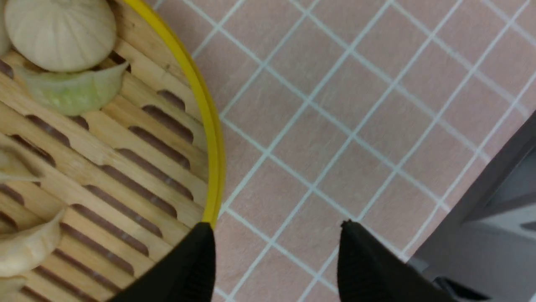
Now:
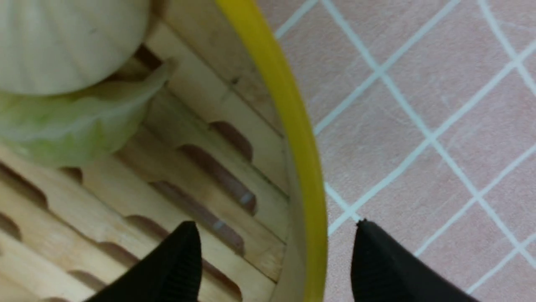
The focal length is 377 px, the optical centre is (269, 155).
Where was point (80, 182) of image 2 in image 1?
[87, 129]
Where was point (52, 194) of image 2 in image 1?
[74, 138]
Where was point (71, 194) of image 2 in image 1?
[84, 137]
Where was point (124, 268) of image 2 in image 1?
[116, 183]
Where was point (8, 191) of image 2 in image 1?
[50, 138]
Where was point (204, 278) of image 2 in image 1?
[166, 185]
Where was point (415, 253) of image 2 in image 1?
[317, 180]
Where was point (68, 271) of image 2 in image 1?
[83, 185]
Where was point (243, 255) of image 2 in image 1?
[189, 169]
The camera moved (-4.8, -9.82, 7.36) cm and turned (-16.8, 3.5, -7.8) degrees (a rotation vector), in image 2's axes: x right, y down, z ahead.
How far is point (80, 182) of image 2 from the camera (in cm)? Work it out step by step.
Match in image 1: (87, 129)
Lens distortion: small
Without the rotation = (87, 129) rotated by (16.8, -3.5, 7.8) degrees = (56, -20)
Disparity in y = -20 − 182 = -202 px
Pixels from centre = -20 − 155 = -175 px
Depth = (focal length × move down − pixels from centre × move ahead) ÷ disparity = (377 × (-9.82) − (-175) × 7.36) ÷ (-202) = (-3702.14 − (-1288)) ÷ (-202) = -2414.14 ÷ (-202) = 12.0 cm
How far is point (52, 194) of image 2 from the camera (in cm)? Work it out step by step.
Match in image 1: (74, 138)
Lens distortion: small
Without the rotation = (74, 138) rotated by (16.8, -3.5, 7.8) degrees = (41, -12)
Disparity in y = -12 − 194 = -206 px
Pixels from centre = -12 − 155 = -167 px
Depth = (focal length × move down − pixels from centre × move ahead) ÷ disparity = (377 × (-9.82) − (-167) × 7.36) ÷ (-206) = (-3702.14 − (-1229.12)) ÷ (-206) = -2473.02 ÷ (-206) = 12.0 cm
